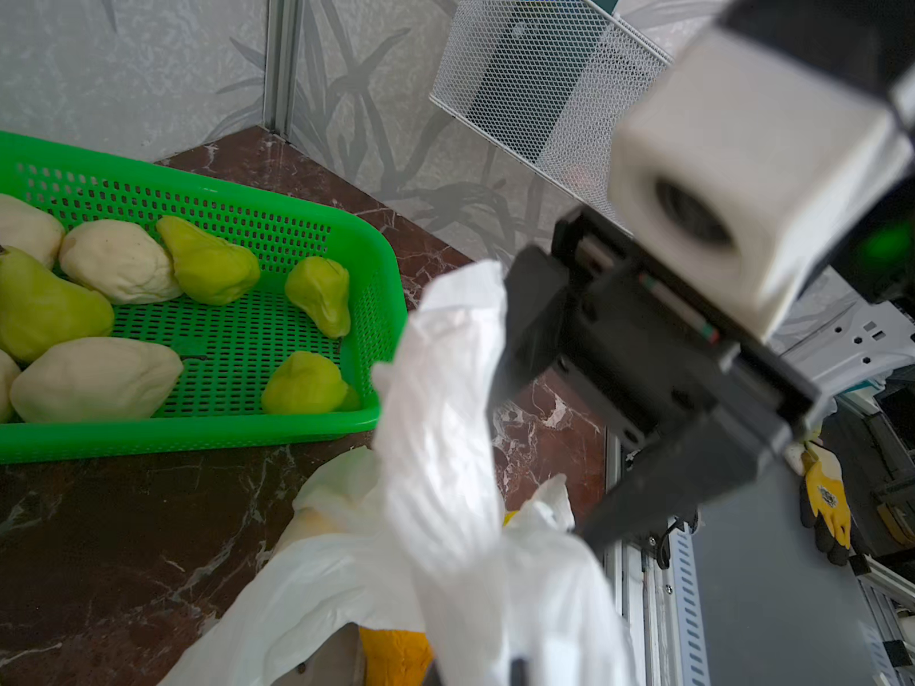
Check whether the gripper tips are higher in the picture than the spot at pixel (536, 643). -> Yes.
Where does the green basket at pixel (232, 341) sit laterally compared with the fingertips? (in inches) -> Maybe 11 inches left.
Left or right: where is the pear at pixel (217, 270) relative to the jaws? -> left
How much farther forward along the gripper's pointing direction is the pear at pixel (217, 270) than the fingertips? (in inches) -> About 12 inches along the axis.
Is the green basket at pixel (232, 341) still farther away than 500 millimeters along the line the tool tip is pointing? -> no
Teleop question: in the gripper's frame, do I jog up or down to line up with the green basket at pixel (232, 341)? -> Move down.
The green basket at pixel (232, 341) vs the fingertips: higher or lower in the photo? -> In the photo, the green basket at pixel (232, 341) appears higher than the fingertips.
